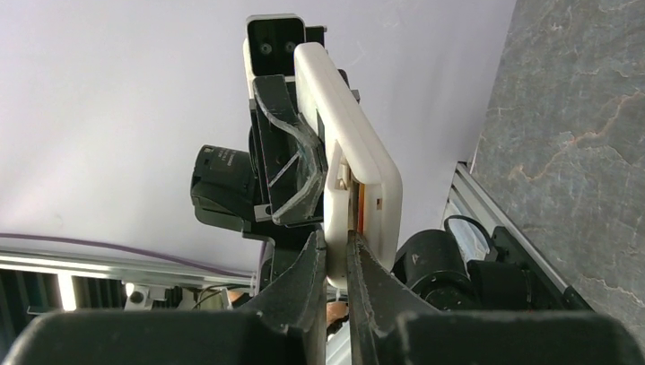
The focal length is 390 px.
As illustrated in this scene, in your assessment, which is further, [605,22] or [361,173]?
[605,22]

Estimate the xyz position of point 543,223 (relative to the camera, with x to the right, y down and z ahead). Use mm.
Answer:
(240, 45, 405)

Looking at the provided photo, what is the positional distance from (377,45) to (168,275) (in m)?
0.58

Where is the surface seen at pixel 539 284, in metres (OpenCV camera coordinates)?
(0.222, 0.105, 0.380)

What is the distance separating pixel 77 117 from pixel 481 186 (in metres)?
0.67

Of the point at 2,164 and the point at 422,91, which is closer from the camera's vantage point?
the point at 422,91

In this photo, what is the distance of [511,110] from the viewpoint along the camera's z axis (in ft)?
1.67

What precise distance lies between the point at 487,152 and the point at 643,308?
332 millimetres

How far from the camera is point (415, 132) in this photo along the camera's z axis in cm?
66.8

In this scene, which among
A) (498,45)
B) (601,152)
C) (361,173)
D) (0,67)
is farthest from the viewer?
(0,67)

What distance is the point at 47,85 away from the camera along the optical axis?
0.65 metres

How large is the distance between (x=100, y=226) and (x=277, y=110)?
0.66 metres

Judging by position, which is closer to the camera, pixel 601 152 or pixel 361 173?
pixel 361 173

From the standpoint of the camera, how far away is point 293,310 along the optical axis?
0.245 feet

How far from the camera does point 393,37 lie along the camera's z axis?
61.0 cm

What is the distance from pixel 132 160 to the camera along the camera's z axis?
0.70 meters

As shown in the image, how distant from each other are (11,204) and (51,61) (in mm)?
295

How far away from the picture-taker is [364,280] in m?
0.09

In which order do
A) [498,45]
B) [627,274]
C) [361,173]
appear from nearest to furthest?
[361,173] < [627,274] < [498,45]

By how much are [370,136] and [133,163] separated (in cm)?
66.5

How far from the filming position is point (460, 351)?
0.100ft

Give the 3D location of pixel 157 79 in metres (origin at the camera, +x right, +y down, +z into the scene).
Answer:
(-0.267, -0.167, 0.647)

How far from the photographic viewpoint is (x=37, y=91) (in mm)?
658
